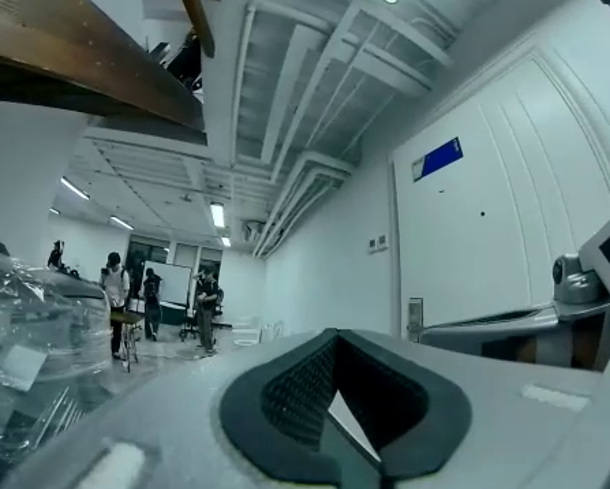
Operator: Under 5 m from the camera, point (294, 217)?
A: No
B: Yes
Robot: B
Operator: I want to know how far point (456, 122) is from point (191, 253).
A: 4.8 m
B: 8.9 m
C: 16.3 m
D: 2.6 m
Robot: A
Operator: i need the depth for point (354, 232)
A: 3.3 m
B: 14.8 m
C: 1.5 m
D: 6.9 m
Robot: C
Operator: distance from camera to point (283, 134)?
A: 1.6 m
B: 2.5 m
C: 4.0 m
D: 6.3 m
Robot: A
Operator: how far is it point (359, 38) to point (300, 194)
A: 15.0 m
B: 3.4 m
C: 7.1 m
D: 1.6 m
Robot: D
